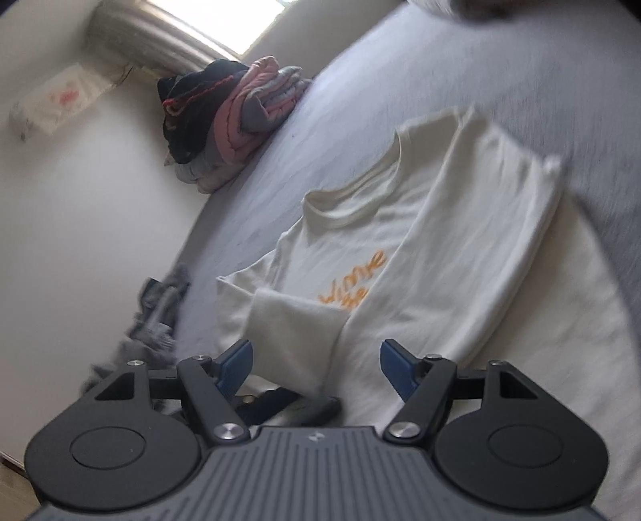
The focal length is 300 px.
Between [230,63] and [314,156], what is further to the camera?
[230,63]

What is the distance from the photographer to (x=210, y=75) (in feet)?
3.411

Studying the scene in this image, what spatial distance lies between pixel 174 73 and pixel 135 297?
1.947 meters

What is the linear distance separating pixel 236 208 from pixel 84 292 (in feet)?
4.785

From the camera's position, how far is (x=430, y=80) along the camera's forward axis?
34.3cm

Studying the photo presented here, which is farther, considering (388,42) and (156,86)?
(156,86)

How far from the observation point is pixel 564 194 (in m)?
0.128

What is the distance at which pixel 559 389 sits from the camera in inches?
3.68

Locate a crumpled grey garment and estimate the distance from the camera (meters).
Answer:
(156, 320), 0.688 meters

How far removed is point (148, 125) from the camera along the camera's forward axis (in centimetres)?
203.7

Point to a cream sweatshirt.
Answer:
(460,256)

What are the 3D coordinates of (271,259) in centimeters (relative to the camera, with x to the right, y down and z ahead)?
(-6.2, -1.8, 40.9)

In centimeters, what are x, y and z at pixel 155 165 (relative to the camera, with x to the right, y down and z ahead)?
(-128.0, -85.4, 202.3)

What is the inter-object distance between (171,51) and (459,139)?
279.8cm

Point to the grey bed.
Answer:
(540, 92)

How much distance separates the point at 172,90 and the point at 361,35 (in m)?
1.488

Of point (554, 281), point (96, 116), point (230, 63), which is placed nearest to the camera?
point (554, 281)

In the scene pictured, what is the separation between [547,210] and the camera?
5.05 inches

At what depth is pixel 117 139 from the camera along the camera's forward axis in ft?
6.022

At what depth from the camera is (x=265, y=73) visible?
1.091 metres
